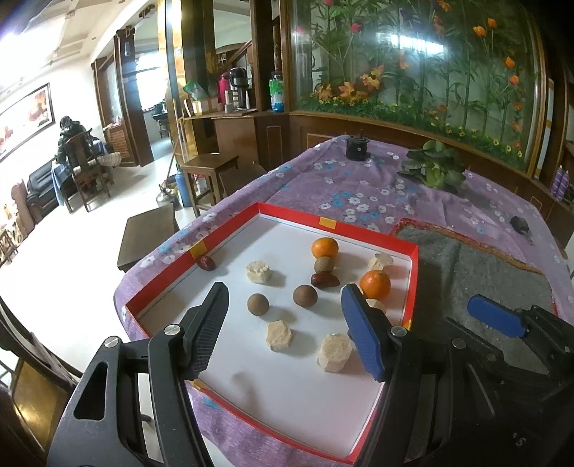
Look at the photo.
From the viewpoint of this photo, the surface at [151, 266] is 28 cm away.
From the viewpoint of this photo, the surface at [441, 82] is 85 cm away.
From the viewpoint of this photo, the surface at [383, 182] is 46 cm away.
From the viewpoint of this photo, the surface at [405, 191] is 43 cm away.
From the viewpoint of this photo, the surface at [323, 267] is 24 cm away.
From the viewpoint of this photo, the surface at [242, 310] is 22 cm away.
